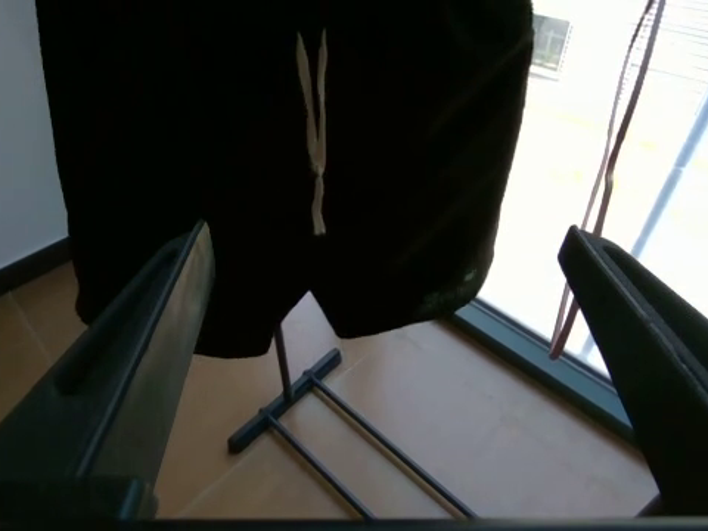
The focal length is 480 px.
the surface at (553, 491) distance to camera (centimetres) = 114
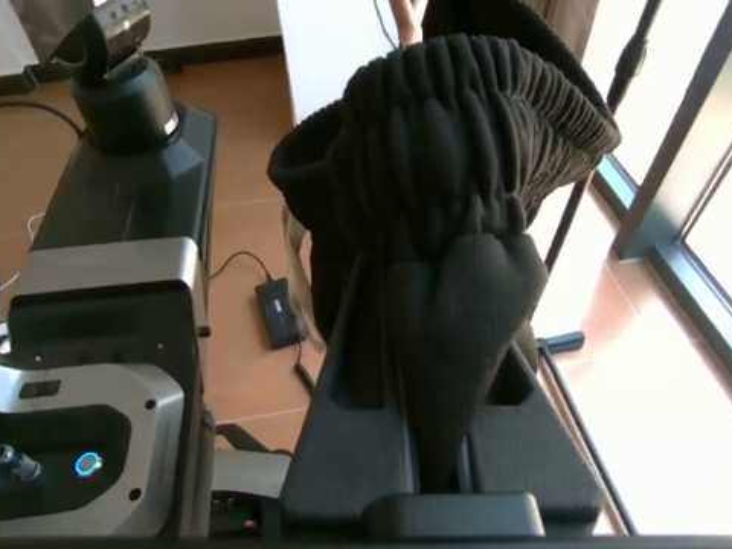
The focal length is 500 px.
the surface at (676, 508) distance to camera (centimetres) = 106
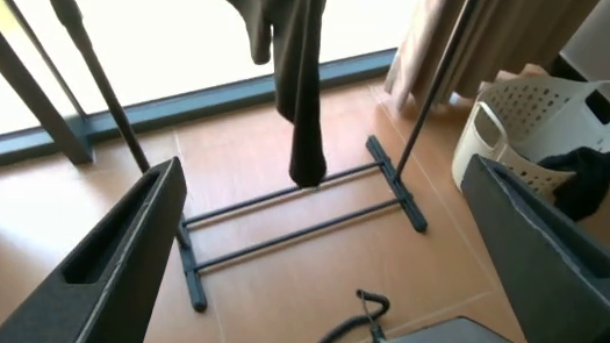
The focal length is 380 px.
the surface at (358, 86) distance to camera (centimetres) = 170
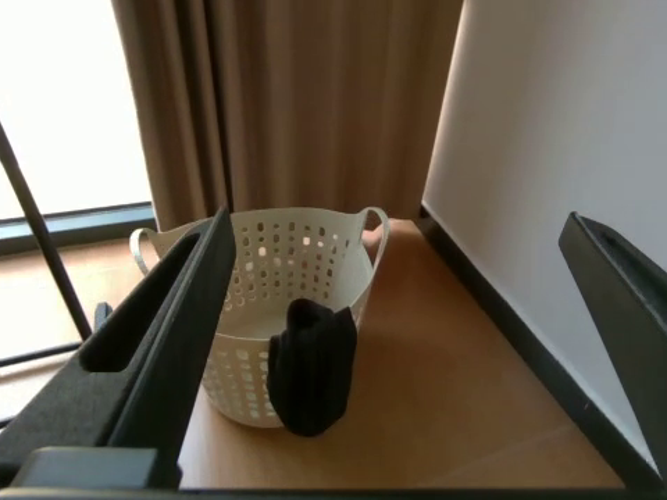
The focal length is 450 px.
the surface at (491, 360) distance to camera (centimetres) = 103
